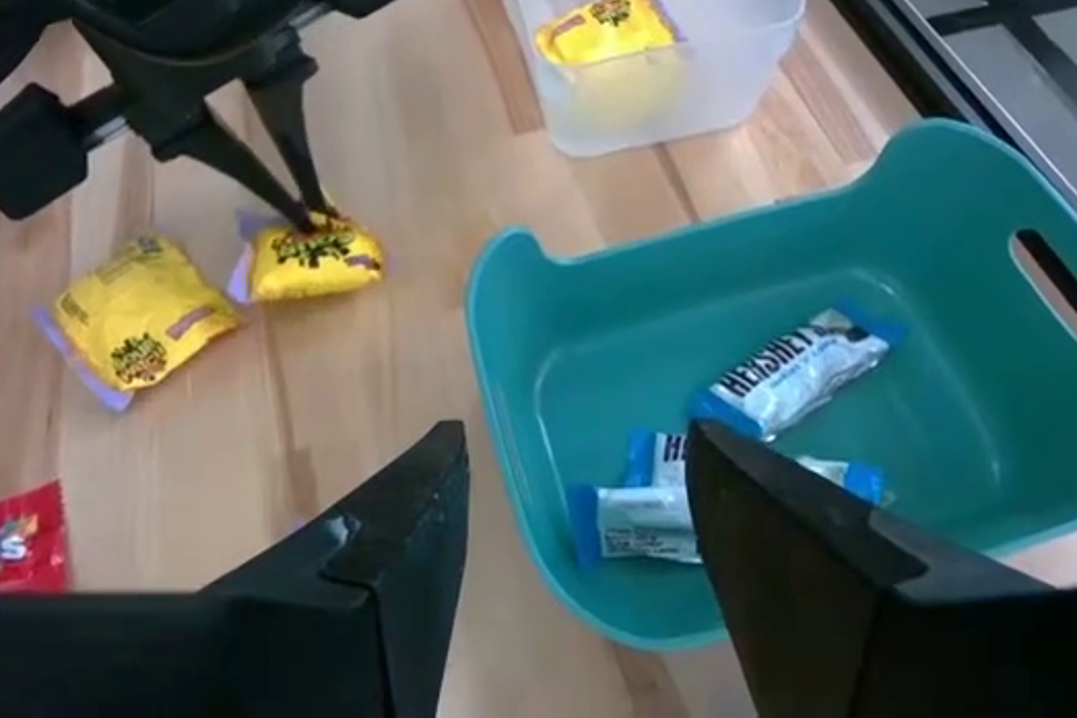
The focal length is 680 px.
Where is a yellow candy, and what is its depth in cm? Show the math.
Position in the image: (137, 314)
Opposite edges: (78, 362), (196, 272)
Size in the image = √((196 - 78)² + (362 - 272)²) = 148 px
Actual size ≈ 6.5 cm
Distance = focal length · actual size / size in the image = 680 · 6.5 / 148 = 29.9 cm
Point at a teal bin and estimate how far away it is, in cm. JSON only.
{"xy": [1022, 426], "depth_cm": 24.8}
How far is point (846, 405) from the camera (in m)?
0.274
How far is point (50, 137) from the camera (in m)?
0.246
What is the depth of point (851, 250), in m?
0.292
